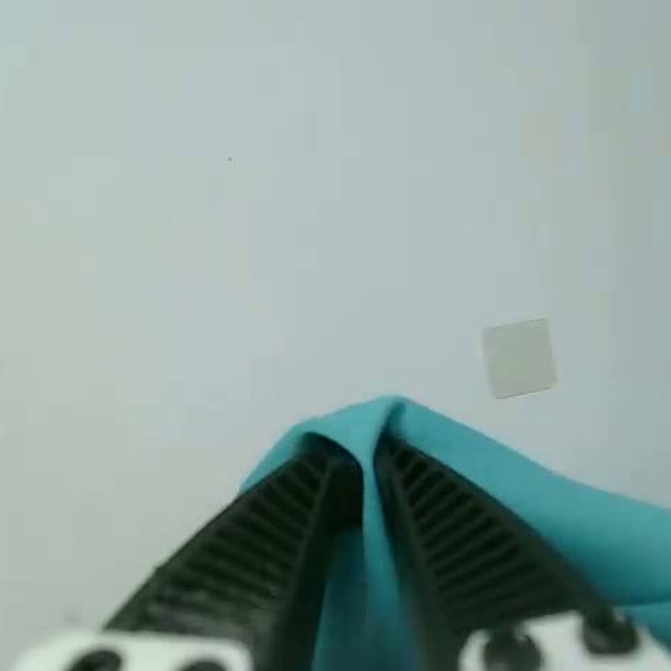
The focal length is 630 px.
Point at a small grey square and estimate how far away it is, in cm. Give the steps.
Position in the image: (519, 357)
Edge pixels: (513, 323), (525, 393)
Apparent size = sqrt((525 - 513)^2 + (393 - 323)^2) = 71 px
Real size: about 5.3 cm
Depth = focal length * real size / apparent size = 630 * 5.3 / 71 = 47.0 cm
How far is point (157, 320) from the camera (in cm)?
40.5
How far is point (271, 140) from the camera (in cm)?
42.0
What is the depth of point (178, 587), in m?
0.087
